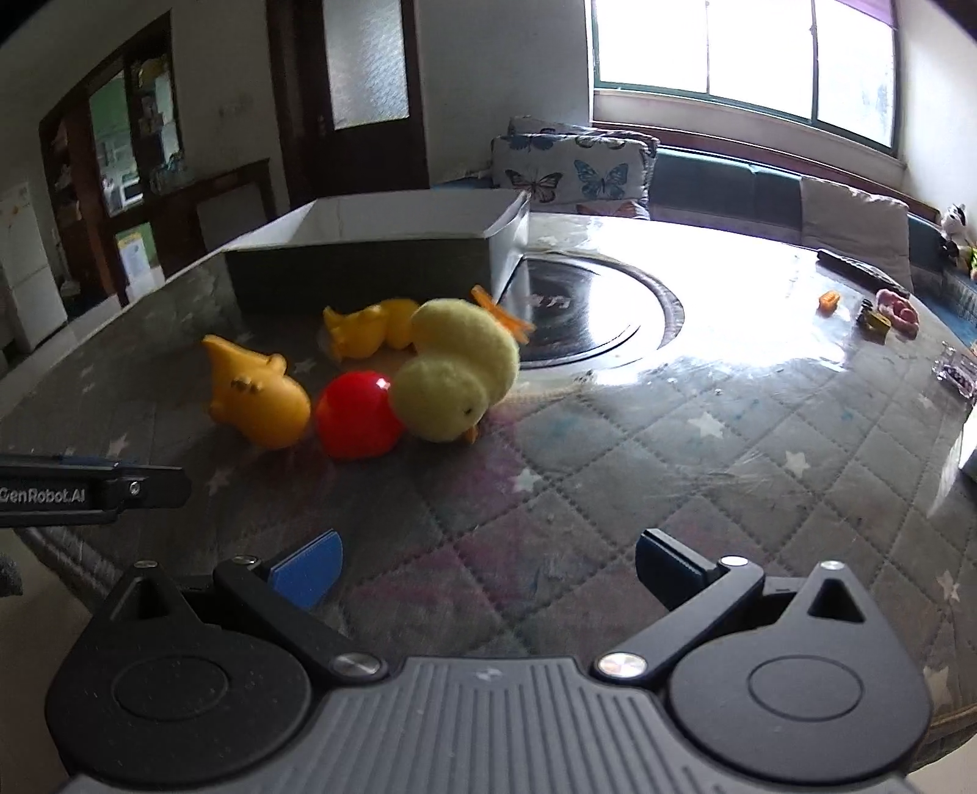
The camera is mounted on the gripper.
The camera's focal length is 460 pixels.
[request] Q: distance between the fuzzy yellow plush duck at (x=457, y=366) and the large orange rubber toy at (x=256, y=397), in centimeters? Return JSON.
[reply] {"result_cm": 10.5}
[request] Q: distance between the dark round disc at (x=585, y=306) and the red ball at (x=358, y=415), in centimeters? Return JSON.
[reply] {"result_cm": 23.6}
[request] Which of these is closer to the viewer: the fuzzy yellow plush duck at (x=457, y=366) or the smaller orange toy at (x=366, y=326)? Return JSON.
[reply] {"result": "fuzzy yellow plush duck"}
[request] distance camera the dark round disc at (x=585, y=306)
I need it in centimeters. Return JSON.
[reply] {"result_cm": 38.4}
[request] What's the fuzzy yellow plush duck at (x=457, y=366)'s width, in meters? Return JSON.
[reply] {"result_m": 0.054}
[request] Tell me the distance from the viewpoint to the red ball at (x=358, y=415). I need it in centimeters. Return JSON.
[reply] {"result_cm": 23.5}
